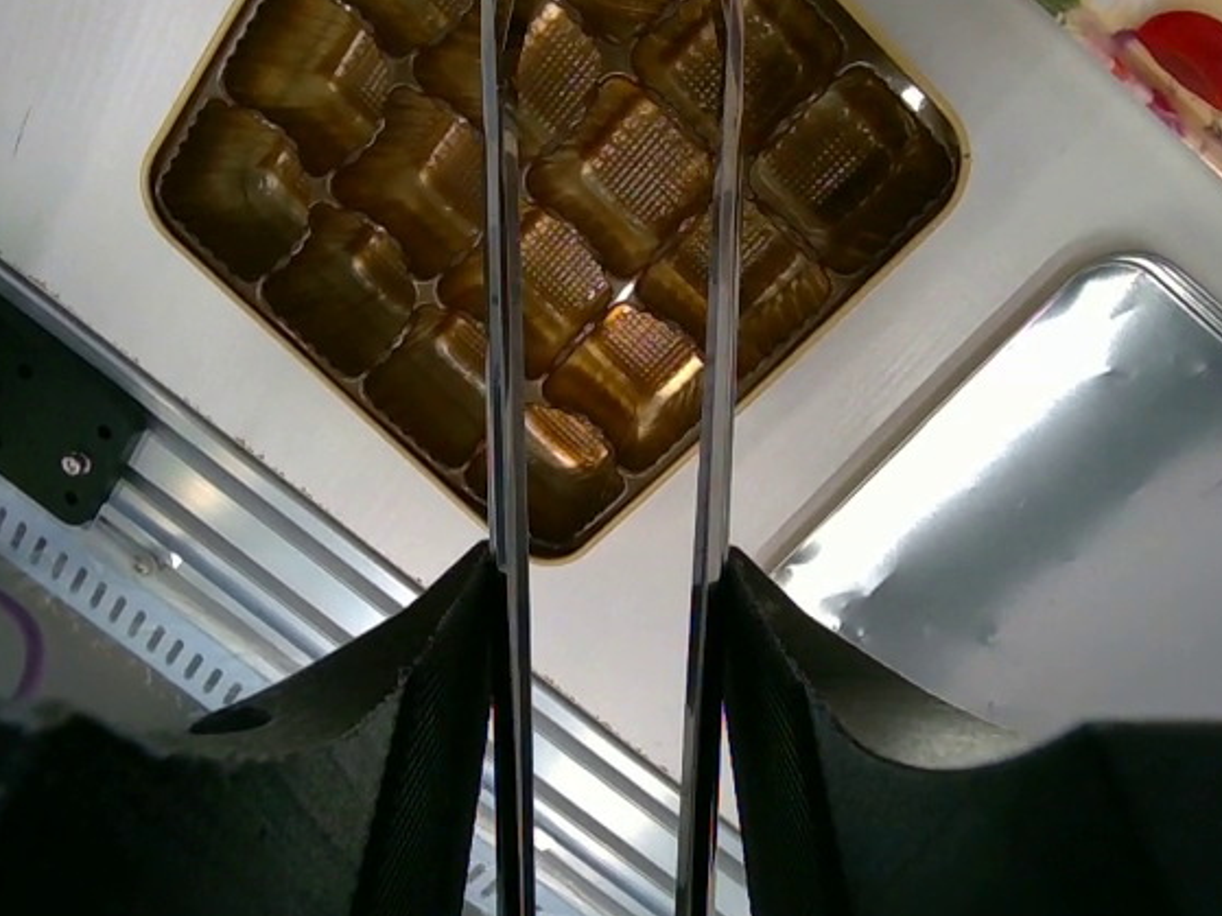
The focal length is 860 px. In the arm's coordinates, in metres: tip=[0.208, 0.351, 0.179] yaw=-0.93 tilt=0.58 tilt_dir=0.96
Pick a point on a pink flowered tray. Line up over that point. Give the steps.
Pink flowered tray: pixel (1201, 20)
Going straight down, the gripper lands at: (696, 389)
Offset right in the picture: about 0.131 m
Offset up in the picture: about 0.106 m
Picture right, in the arm's axes = (cos(yaw), sin(yaw)) = (cos(-0.93), sin(-0.93)) = (0.598, -0.802)
Picture up, in the arm's axes = (-sin(yaw), cos(yaw)) = (0.802, 0.598)
Move = offset right * picture right + offset up * picture up = 0.131 * (0.598, -0.802) + 0.106 * (0.802, 0.598) = (0.163, -0.042) m
Target = tip + move = (0.208, 0.351) + (0.163, -0.042) = (0.371, 0.309) m
Distance to move = sqrt(0.163^2 + (-0.042)^2) = 0.168 m
Lined up before moving (within 0.02 m)? 0.168 >= 0.02, so no
